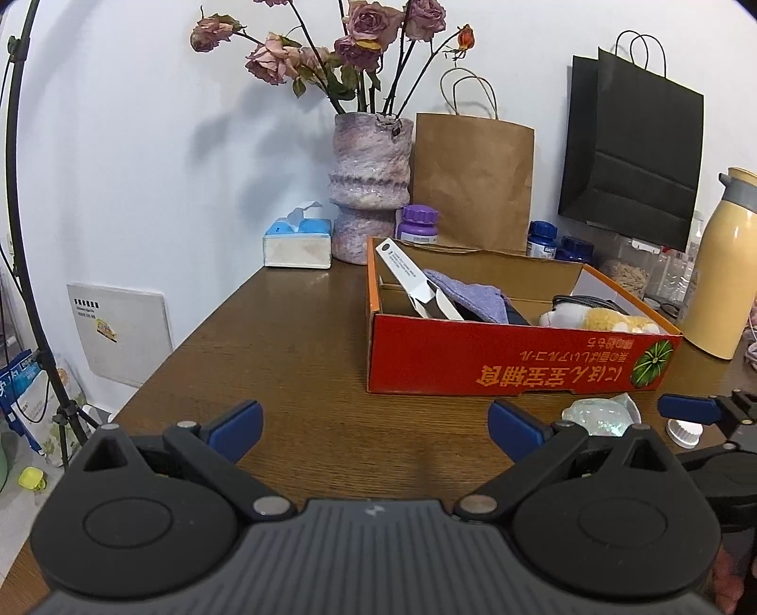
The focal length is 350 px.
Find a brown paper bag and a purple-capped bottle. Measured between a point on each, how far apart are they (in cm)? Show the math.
Brown paper bag: at (474, 165), depth: about 51.2 cm
Purple-capped bottle: at (416, 227), depth: about 51.4 cm
Difference in the image plane: about 14.4 cm
Depth difference = 51.4 - 51.2 = 0.2 cm
Straight-line distance = sqrt(difference in the image plane^2 + depth difference^2) = sqrt(14.4^2 + 0.2^2) = 14.4 cm
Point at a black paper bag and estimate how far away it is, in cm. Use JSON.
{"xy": [634, 125], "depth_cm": 40.9}
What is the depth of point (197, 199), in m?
0.644
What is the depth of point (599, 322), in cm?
27.9
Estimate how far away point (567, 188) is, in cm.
54.3
